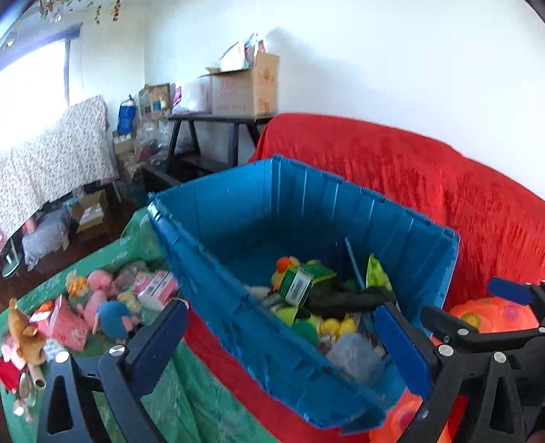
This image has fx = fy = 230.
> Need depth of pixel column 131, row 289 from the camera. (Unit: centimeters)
~55.8 centimetres
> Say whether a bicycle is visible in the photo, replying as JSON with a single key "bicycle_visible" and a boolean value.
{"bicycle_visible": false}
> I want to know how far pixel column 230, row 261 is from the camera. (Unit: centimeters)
~64.3 centimetres
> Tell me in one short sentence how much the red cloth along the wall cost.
I can't tell the red cloth's price from the photo.
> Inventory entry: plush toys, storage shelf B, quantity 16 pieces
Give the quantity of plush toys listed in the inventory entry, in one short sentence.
The entry lists 16 pieces.
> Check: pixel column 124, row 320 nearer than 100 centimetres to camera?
yep
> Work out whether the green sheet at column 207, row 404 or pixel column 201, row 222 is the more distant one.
pixel column 201, row 222
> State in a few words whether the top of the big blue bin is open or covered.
Open at the top
